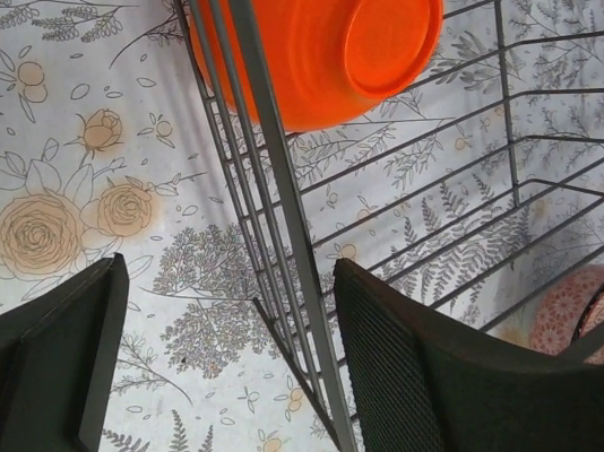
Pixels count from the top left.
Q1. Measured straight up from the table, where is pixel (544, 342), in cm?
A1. 3.8 centimeters

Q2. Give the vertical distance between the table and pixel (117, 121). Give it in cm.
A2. 0.0 centimeters

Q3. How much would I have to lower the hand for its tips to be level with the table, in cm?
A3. 10.2 centimeters

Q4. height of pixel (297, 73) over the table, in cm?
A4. 7.5 centimeters

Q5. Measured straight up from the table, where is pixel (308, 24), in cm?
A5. 8.2 centimeters

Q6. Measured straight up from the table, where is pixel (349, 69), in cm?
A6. 8.3 centimeters

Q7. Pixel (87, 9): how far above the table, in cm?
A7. 0.0 centimeters

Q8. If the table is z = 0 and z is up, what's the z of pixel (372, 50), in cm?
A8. 8.4 centimeters

